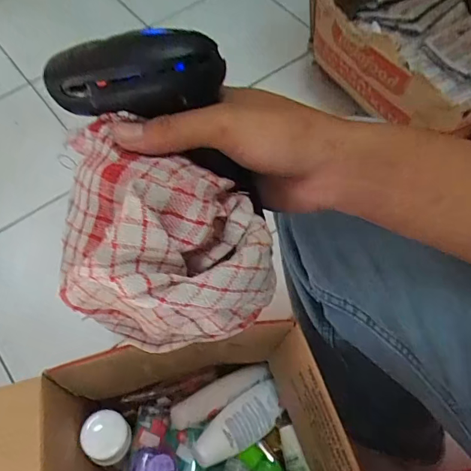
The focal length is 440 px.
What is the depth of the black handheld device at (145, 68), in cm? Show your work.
Edge pixels: (49, 95), (223, 58)
Real span: about 9.6 cm
Span in the image = sqrt((223 - 49)^2 + (95 - 58)^2) = 178 px
Depth = focal length * real span / span in the image = 440 * 9.6 / 178 = 23.7 cm
